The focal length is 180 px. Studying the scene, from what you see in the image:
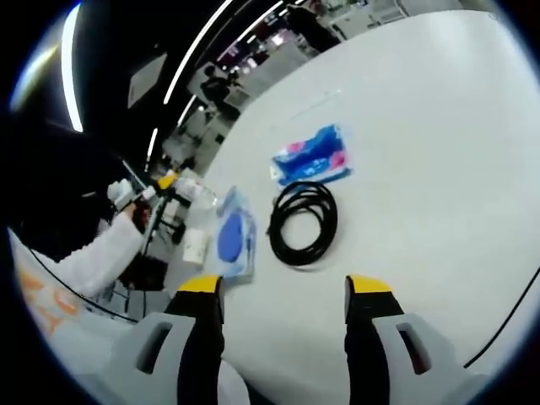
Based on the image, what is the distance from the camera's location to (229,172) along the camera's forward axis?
1.882 ft

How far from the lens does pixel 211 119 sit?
394.7 cm

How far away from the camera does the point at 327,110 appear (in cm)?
34.2

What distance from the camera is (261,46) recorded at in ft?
8.122

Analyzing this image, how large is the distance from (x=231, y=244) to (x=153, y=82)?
3.935 meters

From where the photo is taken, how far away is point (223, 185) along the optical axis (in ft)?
1.842

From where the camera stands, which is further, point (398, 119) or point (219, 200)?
point (219, 200)

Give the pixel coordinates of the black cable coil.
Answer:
(302, 221)

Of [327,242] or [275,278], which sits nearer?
[327,242]

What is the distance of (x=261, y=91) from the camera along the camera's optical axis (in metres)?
1.046

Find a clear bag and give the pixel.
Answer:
[234, 237]

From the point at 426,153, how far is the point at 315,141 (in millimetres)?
160

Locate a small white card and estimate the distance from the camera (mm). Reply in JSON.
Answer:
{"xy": [196, 245], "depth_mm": 378}

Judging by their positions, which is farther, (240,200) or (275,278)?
(240,200)

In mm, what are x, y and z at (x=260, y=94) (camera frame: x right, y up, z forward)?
(-132, 696, 1061)

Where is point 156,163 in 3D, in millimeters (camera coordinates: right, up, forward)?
(-3523, 966, 4156)

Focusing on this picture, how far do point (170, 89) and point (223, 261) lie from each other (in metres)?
4.815

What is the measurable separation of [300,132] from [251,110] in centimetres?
66.5

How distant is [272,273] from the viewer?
0.749 feet

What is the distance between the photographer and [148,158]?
13.101ft
